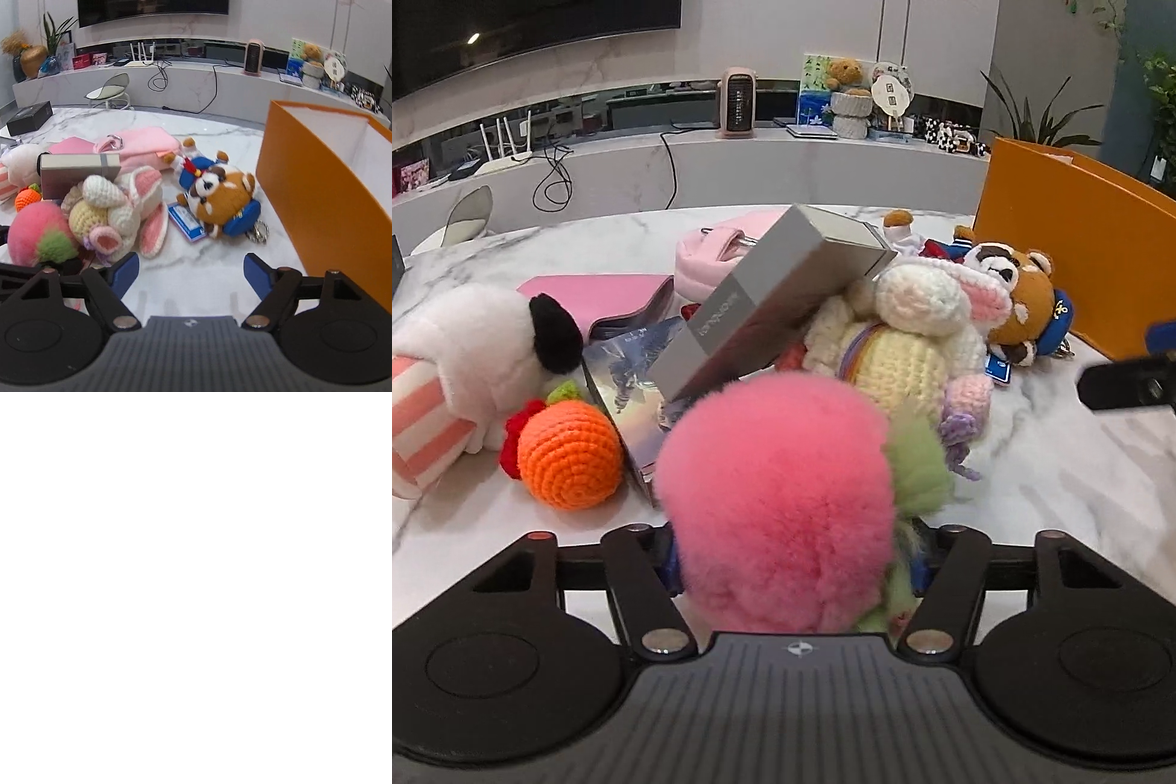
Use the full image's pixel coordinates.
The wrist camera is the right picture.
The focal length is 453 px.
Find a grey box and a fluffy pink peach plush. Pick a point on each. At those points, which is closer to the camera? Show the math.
Grey box: at (772, 301), depth ~ 13.1 cm
Fluffy pink peach plush: at (772, 500), depth ~ 10.1 cm
Depths: 10.1 < 13.1
Answer: fluffy pink peach plush
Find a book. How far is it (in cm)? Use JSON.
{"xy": [627, 374], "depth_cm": 19.5}
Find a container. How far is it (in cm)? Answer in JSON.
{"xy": [1116, 258], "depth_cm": 24.6}
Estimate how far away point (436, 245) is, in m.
0.92
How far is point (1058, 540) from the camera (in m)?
0.09
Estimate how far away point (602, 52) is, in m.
1.05
